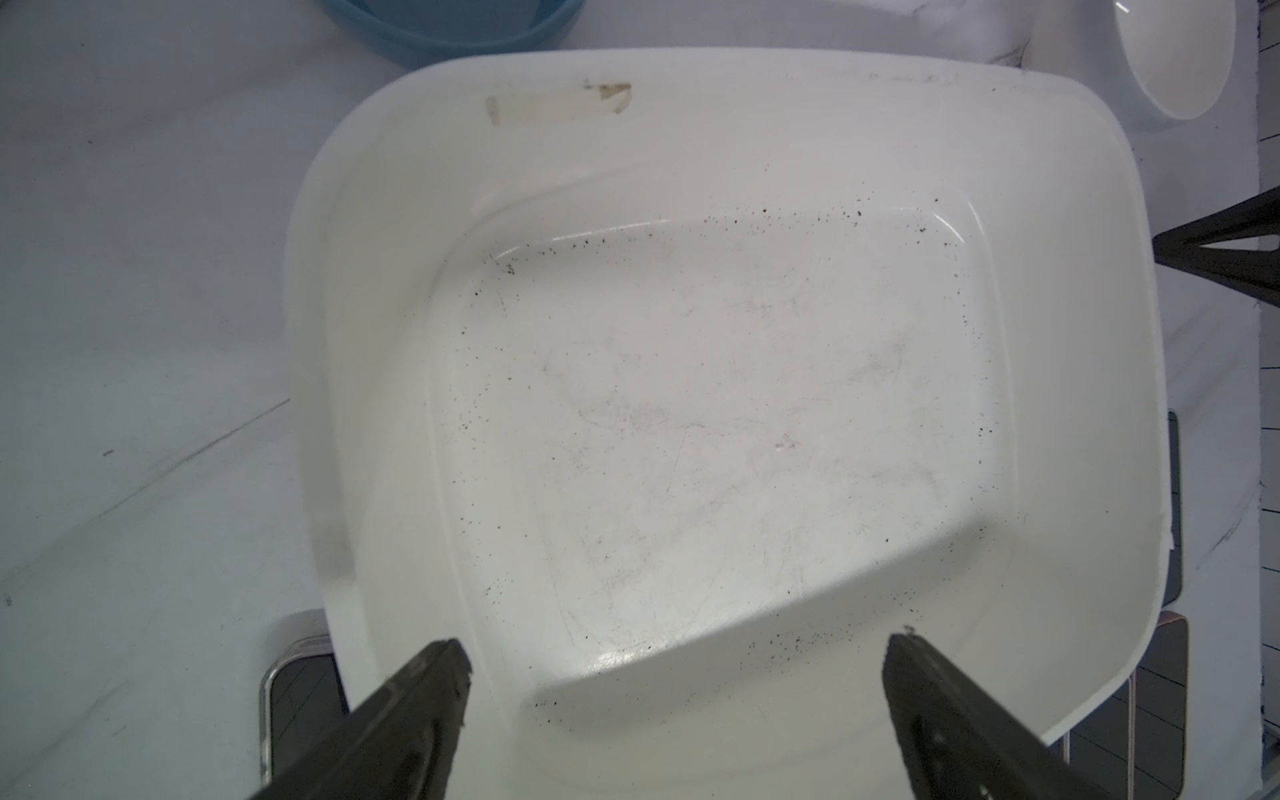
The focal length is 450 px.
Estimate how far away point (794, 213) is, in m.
0.240
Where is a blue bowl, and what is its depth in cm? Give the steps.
Pixel: (397, 37)
Opposite edges: (352, 34), (565, 34)
Size in pixels = 565 - 352 = 213 px
Real size ≈ 7.1 cm
Distance from the camera = focal length · real size / size in pixels = 450 · 7.1 / 213 = 15.0 cm
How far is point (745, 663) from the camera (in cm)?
24.1
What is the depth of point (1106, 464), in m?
0.249
